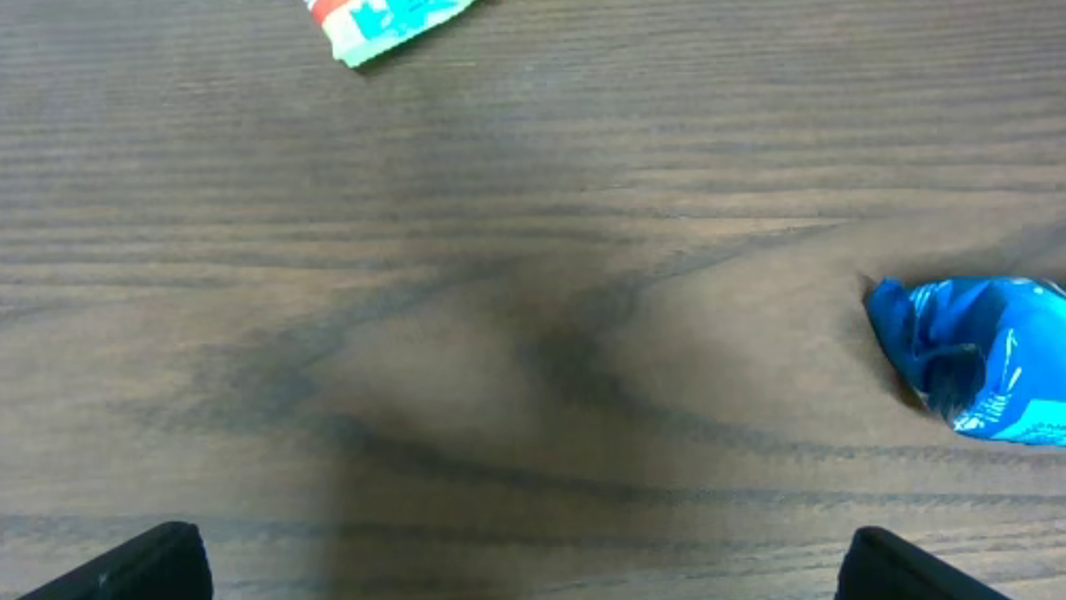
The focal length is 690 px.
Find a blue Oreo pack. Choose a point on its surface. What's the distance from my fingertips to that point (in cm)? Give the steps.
Where the fingertips would meet: at (510, 562), depth ≈ 9.5 cm
Blue Oreo pack: at (1047, 363), depth ≈ 16.5 cm
Ahead = object depth − fingertip depth = 16.5 − 9.5 = 7.0 cm
Right of the fingertips ≈ 12.9 cm
Down from the fingertips ≈ -2.3 cm
Total distance = √(ahead² + right² + down²) = √(7.0² + 12.9² + (-2.3)²) = 14.9 cm
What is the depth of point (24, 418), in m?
0.203
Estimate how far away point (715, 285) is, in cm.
21.5
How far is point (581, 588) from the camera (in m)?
0.185
